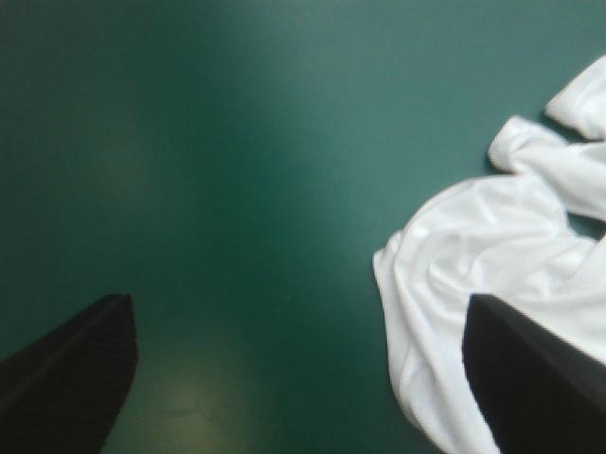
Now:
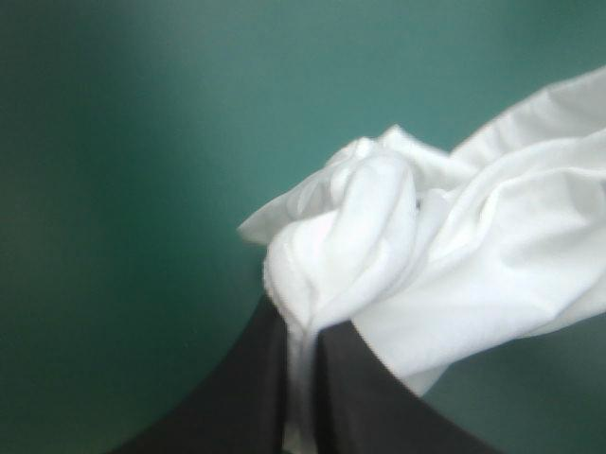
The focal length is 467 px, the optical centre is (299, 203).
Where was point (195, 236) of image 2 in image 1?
[284, 208]
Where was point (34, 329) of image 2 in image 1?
[131, 295]
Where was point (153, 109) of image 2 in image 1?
[239, 65]
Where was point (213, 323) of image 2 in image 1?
[303, 301]
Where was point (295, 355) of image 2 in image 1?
moved
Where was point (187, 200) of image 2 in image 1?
[276, 168]
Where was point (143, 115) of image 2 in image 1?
[229, 73]
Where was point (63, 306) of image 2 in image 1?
[157, 274]
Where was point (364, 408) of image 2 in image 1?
on the gripper
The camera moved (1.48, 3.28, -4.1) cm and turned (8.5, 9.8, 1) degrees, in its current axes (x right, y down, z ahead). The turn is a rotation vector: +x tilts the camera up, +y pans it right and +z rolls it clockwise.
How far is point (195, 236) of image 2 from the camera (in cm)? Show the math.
Match in image 1: (284, 208)
Lens distortion: small
Without the rotation = (284, 208) rotated by (-8.5, -9.8, -1) degrees = (203, 280)
Disparity in y = 280 - 236 = 44 px
Pixels from centre = 280 - 203 = 77 px
Depth = (focal length * move down - pixels from centre * move ahead) / disparity = (467 * 3.28 - 77 * (-4.1)) / 44 = (1531.76 - (-315.7)) / 44 = 1847.46 / 44 = 42.0 cm
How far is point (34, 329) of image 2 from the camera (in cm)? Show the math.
Match in image 1: (131, 295)
Lens distortion: small
Without the rotation = (131, 295) rotated by (-8.5, -9.8, -1) degrees = (26, 385)
Disparity in y = 385 - 329 = 56 px
Pixels from centre = 385 - 203 = 182 px
Depth = (focal length * move down - pixels from centre * move ahead) / disparity = (467 * 3.28 - 182 * (-4.1)) / 56 = (1531.76 - (-746.2)) / 56 = 2277.96 / 56 = 40.7 cm
